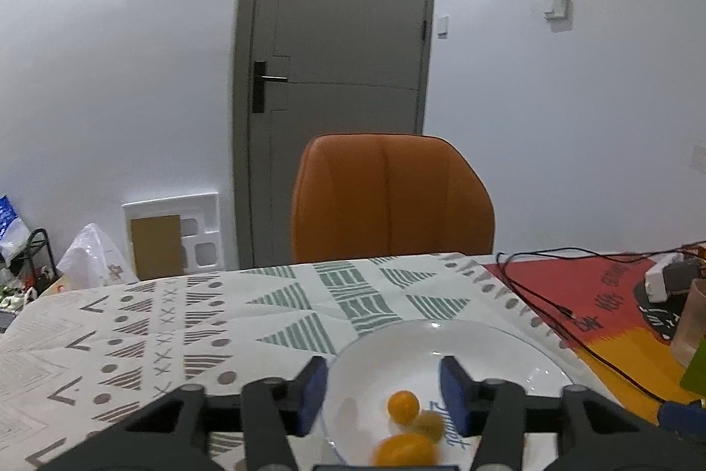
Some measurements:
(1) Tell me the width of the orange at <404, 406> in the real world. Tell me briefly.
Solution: Just about 24 mm.
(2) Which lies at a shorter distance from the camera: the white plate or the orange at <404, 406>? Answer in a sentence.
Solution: It looks like the orange is nearer.
